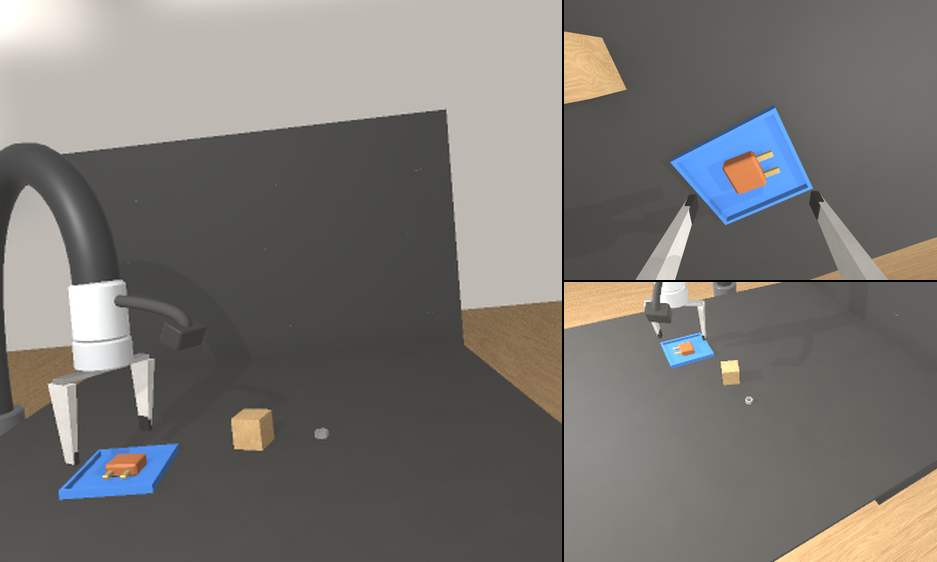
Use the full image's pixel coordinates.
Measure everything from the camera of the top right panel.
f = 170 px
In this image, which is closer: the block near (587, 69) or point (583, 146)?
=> The block near (587, 69).
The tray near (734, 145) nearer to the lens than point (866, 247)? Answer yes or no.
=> Yes.
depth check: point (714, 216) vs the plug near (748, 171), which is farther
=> Point (714, 216).
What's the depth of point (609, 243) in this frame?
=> Approximately 23.7 centimetres.
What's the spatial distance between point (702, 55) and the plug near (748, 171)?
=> Approximately 11.5 centimetres.
